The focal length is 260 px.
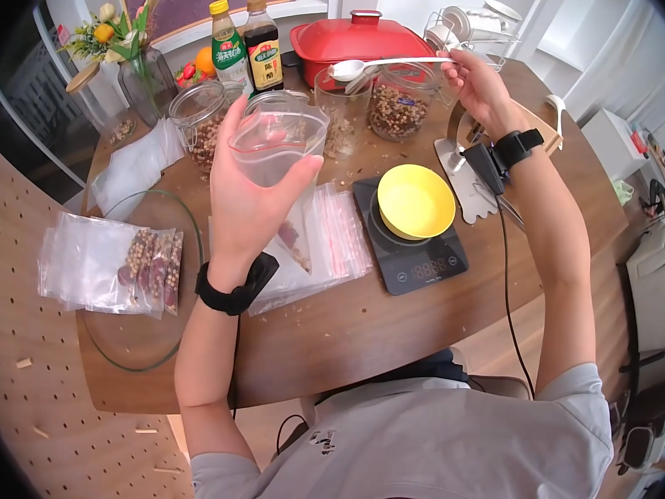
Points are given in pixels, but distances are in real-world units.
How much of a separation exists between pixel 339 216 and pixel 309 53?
0.351 meters

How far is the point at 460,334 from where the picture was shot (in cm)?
35.7

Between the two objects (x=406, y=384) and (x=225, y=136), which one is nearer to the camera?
(x=225, y=136)

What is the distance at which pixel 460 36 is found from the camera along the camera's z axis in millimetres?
414

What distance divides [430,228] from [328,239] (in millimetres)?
156

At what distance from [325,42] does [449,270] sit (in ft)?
1.677

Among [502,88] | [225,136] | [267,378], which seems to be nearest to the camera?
[225,136]

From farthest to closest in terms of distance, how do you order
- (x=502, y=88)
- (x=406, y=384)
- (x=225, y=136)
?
(x=406, y=384), (x=502, y=88), (x=225, y=136)

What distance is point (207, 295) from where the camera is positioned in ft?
0.703

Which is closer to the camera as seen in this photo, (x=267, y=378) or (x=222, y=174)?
(x=222, y=174)

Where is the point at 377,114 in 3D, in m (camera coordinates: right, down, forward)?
(0.079, -0.245, 0.413)

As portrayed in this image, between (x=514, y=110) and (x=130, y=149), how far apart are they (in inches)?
28.38

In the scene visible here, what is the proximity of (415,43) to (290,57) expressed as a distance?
290mm

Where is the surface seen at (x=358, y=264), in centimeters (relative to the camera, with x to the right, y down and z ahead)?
(3.8, 2.3, 37.4)

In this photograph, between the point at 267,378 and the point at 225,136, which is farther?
the point at 267,378

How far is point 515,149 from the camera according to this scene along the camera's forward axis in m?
0.223

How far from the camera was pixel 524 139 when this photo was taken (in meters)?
0.212

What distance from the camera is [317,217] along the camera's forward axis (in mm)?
369

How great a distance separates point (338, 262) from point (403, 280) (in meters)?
0.099

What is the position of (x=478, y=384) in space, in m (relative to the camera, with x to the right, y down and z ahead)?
(0.363, 0.341, 0.498)

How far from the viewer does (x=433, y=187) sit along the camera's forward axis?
0.363 metres

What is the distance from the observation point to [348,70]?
11.59 inches

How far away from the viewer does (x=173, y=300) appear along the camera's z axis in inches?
12.88
